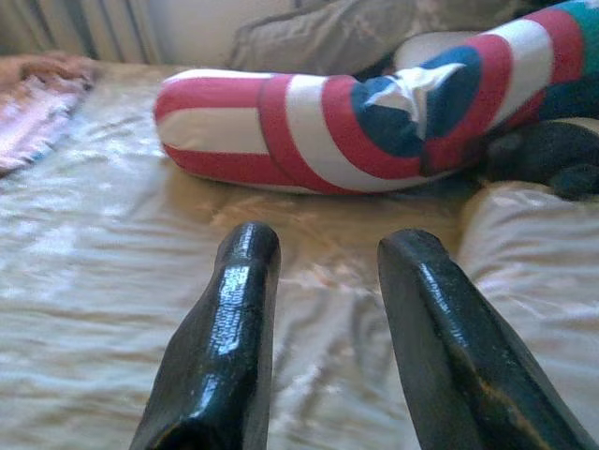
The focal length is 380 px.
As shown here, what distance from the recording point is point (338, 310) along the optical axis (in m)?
0.49

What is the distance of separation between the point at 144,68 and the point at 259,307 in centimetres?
141.3

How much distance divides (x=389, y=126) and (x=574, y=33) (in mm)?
307

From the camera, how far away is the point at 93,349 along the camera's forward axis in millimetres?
442

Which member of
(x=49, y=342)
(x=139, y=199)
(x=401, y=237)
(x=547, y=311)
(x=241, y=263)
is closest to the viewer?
(x=241, y=263)

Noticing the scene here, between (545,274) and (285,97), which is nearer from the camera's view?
(545,274)

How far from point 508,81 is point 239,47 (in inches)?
32.42

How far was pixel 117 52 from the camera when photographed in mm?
1337

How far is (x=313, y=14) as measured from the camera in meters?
1.07

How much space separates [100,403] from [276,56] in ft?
3.24

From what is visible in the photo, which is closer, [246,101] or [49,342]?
[49,342]

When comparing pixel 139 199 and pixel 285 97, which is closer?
pixel 285 97

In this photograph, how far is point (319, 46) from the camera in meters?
1.07

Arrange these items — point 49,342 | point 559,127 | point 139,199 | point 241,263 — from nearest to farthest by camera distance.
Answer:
point 241,263 < point 49,342 < point 559,127 < point 139,199

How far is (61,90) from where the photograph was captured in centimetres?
99.8

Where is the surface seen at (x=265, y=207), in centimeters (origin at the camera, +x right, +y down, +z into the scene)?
(-6.4, -2.9, 67.2)

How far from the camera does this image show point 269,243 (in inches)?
3.56

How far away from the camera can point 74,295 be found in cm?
50.9

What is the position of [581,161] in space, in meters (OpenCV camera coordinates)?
(0.388, -0.085, 0.512)

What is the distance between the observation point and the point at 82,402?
0.39 meters

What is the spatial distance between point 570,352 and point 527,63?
43.4cm

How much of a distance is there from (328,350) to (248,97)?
408 millimetres

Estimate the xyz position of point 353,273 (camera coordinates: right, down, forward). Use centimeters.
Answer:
(7.6, 7.2, 54.7)
